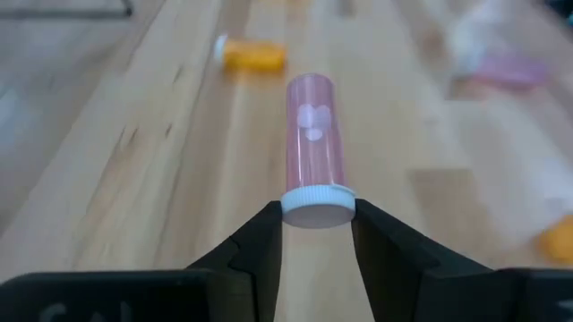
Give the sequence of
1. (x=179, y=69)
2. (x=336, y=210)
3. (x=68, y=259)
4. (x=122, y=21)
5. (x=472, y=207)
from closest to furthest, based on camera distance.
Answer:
(x=336, y=210) < (x=68, y=259) < (x=472, y=207) < (x=179, y=69) < (x=122, y=21)

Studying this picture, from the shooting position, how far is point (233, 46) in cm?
27.0

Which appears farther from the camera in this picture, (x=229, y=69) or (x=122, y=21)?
(x=122, y=21)

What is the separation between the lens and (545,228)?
18.1 cm

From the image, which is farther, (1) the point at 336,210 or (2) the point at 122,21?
(2) the point at 122,21

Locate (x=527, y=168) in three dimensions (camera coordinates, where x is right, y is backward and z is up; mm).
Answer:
(174, -210, -4)

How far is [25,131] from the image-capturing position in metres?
0.231

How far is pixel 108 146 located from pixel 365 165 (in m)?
0.196

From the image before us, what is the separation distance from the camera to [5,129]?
0.764 feet

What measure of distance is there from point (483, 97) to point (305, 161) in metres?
0.236

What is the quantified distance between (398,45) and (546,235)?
222 millimetres

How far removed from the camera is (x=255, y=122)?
0.238 metres

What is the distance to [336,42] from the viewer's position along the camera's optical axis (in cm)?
31.2

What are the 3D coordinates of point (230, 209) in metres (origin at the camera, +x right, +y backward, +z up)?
(-0.038, -0.189, -0.030)

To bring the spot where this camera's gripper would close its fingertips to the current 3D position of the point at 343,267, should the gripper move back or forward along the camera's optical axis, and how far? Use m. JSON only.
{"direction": "forward", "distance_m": 0.057}

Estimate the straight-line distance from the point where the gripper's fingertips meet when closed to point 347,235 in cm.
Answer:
7.8

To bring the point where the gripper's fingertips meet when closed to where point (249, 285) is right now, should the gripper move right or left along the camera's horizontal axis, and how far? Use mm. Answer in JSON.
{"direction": "left", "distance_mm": 18}

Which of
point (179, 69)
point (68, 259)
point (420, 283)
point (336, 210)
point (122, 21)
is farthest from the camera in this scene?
point (122, 21)

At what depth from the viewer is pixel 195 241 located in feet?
0.578

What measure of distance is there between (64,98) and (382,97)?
11.19 inches

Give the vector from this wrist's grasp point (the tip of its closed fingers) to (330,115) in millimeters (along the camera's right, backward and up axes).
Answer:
(7, -7, 38)

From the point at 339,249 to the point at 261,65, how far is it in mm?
185

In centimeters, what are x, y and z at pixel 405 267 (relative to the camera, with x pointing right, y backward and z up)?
(2.7, -6.6, -2.4)

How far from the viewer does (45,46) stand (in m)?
0.308

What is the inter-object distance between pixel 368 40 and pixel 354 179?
18.6 centimetres

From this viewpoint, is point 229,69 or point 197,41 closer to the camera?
point 229,69

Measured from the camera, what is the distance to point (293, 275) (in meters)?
0.164
